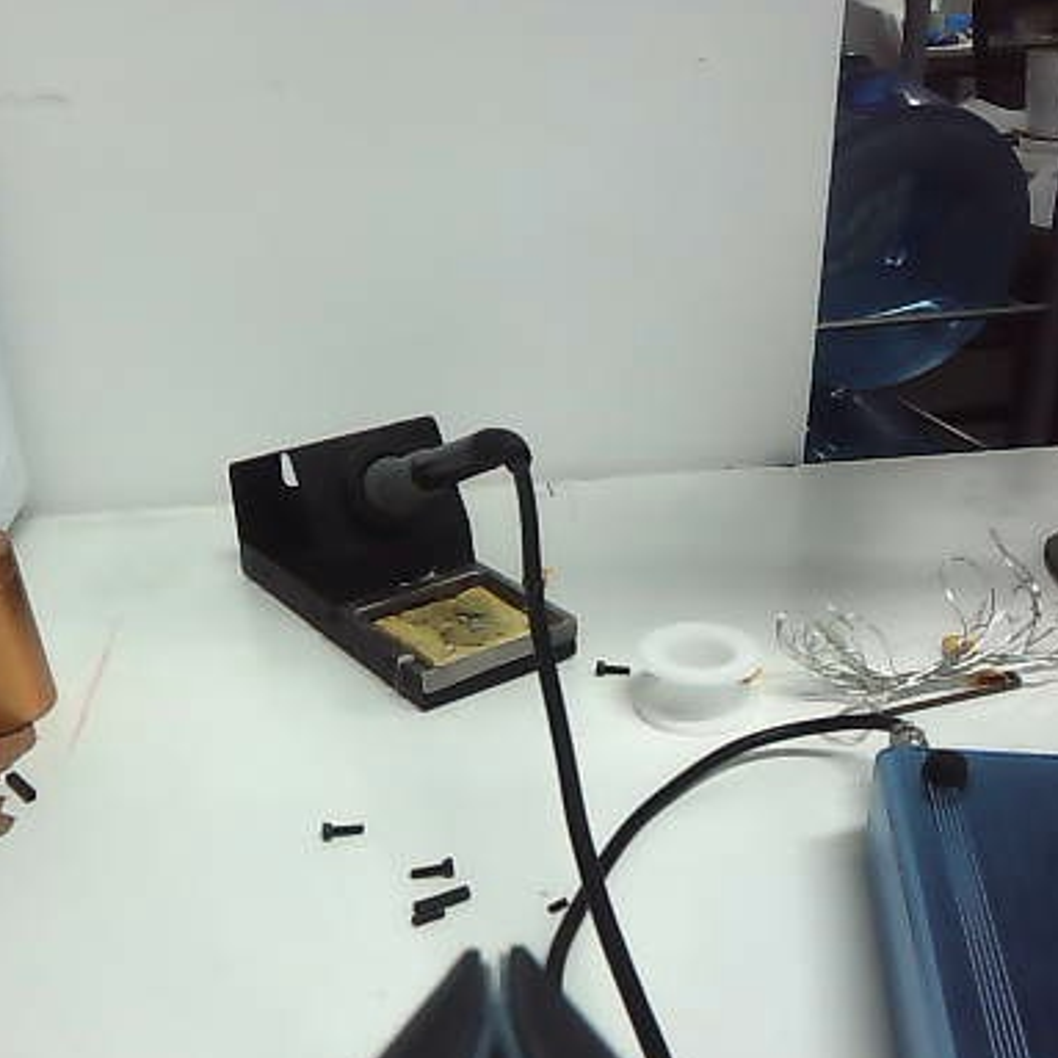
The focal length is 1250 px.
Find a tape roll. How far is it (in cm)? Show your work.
Location: (697, 667)
Edges: (638, 663), (750, 691)
Span in the image = √((750 − 638)² + (691 − 663)²) = 115 px
True span ≈ 4.5 cm
Distance from the camera = focal length × true span / span in the image = 1250 × 4.5 / 115 = 48.9 cm
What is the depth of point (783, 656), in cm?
52.3
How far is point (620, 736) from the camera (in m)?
0.47
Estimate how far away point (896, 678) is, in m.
0.50
